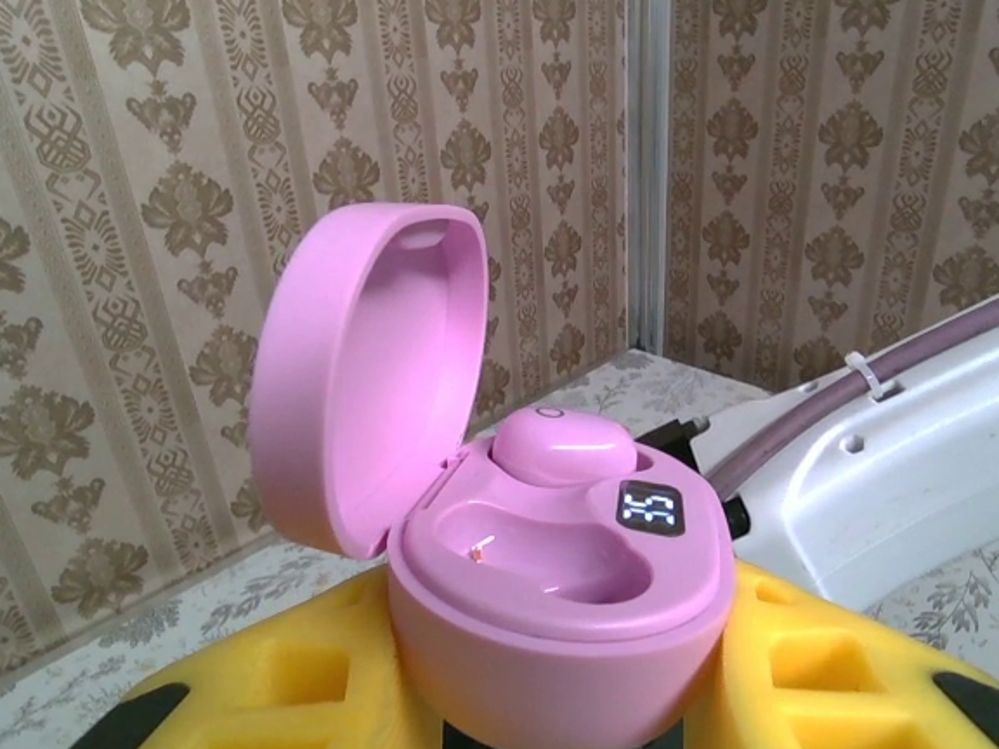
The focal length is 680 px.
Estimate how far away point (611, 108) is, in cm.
84.8
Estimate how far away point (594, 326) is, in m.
0.937
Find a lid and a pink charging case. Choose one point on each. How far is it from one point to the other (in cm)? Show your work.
Lid: at (372, 342), depth ≈ 9.0 cm
Pink charging case: at (564, 567), depth ≈ 7.9 cm
Difference in the image plane ≈ 3.7 cm
Depth difference = 9.0 - 7.9 = 1.1 cm
Total distance = √(difference in the image plane² + depth difference²) = √(3.7² + 1.1²) = 3.9 cm
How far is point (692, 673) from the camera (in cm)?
6.7
